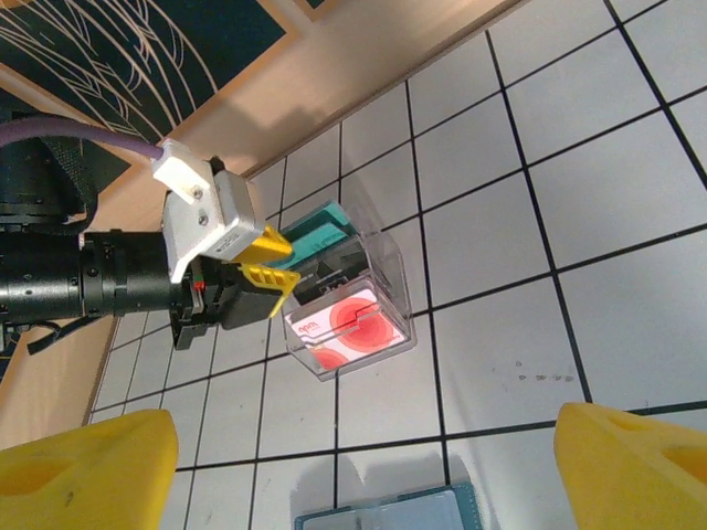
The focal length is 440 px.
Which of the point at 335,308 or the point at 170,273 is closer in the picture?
the point at 170,273

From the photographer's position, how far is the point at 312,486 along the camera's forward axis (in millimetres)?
363

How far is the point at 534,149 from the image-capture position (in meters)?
0.360

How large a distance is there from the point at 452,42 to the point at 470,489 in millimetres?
458

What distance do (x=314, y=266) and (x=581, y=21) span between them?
1.052 feet

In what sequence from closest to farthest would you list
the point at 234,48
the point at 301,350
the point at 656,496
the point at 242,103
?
the point at 656,496 < the point at 301,350 < the point at 234,48 < the point at 242,103

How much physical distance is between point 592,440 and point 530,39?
43.6 centimetres

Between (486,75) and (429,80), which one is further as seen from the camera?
(429,80)

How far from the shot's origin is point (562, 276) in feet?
0.991

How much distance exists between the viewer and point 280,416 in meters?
0.419

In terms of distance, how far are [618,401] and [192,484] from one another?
413 millimetres

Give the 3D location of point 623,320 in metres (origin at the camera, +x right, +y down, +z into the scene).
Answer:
(0.167, 0.032, 0.267)

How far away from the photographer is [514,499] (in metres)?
0.265

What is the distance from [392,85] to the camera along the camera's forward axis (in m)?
0.529

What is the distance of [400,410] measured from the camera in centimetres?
34.0

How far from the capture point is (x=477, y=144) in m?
0.401

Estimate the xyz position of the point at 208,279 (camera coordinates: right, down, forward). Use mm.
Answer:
(-95, 7, 286)
